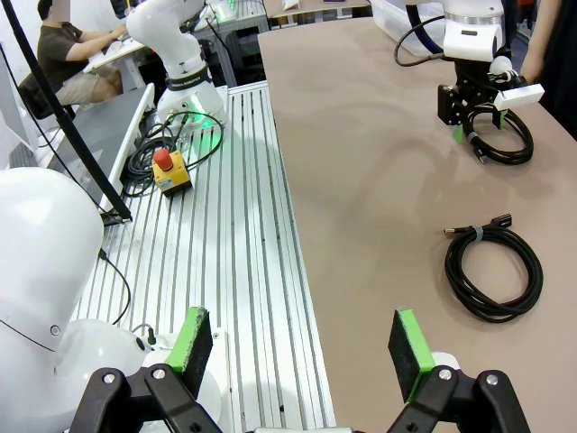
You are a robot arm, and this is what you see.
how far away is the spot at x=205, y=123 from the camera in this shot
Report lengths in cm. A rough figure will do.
88 cm.

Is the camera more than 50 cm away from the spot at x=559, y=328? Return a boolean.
False

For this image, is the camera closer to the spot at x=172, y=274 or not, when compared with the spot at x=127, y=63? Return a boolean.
True

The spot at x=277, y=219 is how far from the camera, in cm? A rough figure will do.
64 cm.

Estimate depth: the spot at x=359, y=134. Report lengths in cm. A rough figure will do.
54 cm.

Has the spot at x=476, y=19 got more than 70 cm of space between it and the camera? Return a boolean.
False

